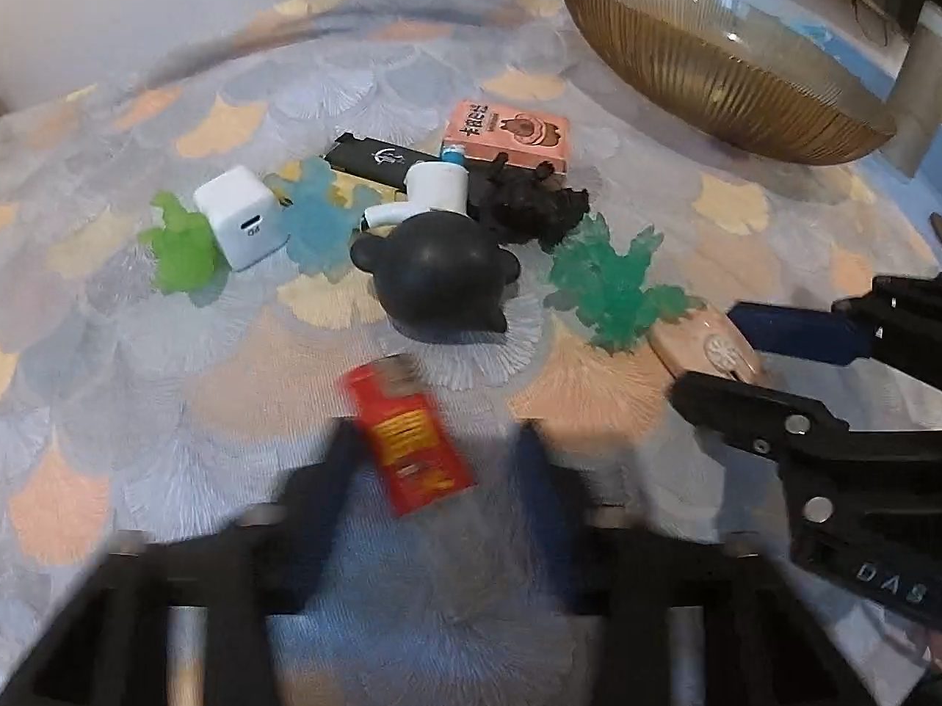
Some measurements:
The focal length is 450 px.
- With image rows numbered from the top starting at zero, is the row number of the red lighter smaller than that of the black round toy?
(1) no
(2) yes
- (1)
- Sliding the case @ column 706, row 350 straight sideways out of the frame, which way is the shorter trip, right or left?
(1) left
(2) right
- (2)
